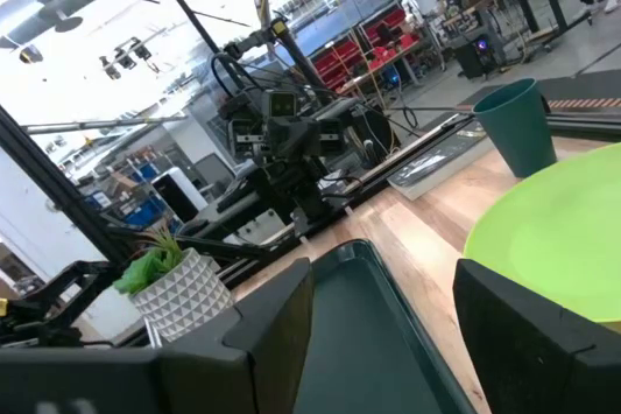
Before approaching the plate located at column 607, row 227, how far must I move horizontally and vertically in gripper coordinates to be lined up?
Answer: 22.2 cm right, 7.5 cm down
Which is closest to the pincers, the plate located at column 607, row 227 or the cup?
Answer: the plate
